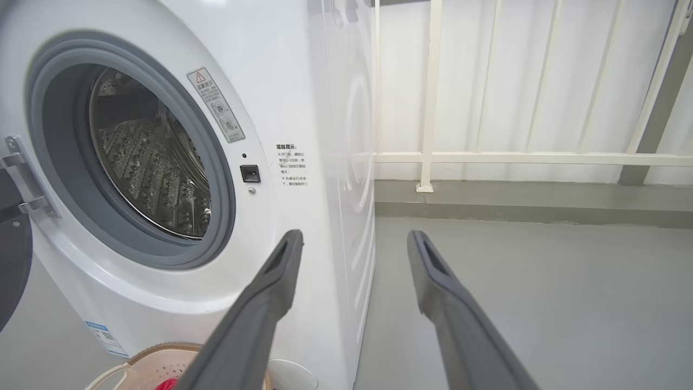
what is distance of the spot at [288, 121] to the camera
approx. 259 millimeters
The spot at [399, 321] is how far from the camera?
approx. 648 millimeters
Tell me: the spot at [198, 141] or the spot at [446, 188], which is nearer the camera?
the spot at [198, 141]
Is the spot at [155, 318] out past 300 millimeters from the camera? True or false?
true
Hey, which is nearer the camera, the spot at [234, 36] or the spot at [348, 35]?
the spot at [234, 36]
